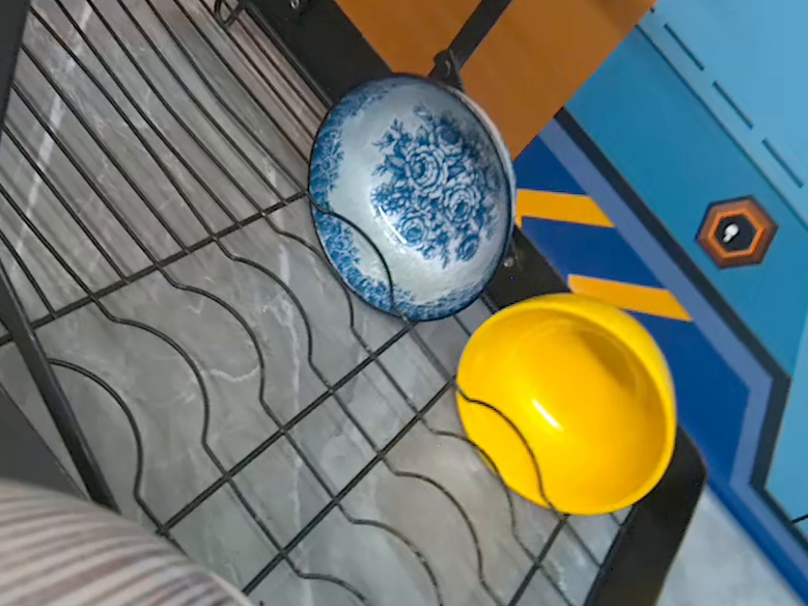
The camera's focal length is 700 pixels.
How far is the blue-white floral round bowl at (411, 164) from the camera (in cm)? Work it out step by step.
True size ≈ 11.1 cm
Edge pixels: (310, 172), (511, 222)
Size in the image = √((511 − 310)² + (222 − 172)²) = 207 px
Depth = focal length × true size ÷ size in the image = 700 × 11.1 ÷ 207 = 37.5 cm
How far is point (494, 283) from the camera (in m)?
0.421
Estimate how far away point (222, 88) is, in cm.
41.8
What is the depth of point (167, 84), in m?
0.397
